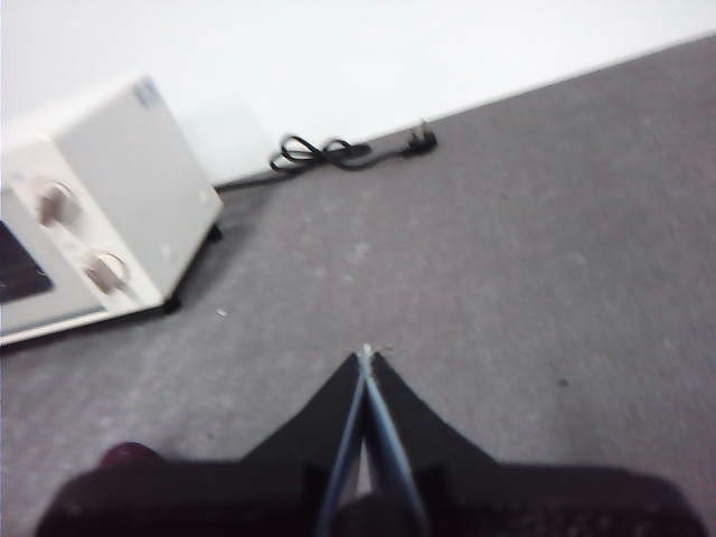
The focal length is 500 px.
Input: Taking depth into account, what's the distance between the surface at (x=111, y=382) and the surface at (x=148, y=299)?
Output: 83 millimetres
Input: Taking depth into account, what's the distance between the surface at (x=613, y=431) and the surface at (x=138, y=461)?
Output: 286 millimetres
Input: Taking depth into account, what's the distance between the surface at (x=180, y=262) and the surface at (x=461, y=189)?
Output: 314 millimetres
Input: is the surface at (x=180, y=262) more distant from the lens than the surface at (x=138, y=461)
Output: yes
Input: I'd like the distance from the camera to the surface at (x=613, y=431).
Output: 276 millimetres
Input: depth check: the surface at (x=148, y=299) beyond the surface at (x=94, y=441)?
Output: yes
